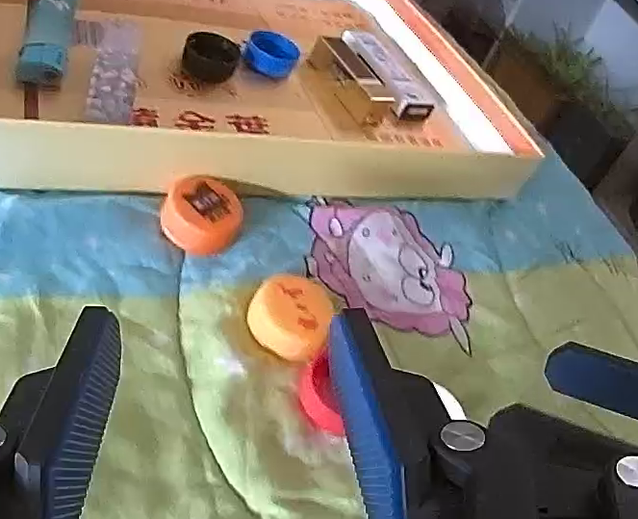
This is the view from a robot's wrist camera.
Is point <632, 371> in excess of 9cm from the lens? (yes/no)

yes

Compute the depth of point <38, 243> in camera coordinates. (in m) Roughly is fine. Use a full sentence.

Point <38, 243> appears at a camera distance of 0.19m.

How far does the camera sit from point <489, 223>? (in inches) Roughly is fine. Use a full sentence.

Point <489, 223> has a depth from the camera of 12in.

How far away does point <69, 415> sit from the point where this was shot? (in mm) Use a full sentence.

From where the picture was taken, point <69, 415> is about 84mm away.

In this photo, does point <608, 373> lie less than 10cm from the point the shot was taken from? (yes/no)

no

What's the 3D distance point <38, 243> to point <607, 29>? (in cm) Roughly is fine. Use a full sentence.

The Euclidean distance from point <38, 243> to point <607, 29> measures 178cm.

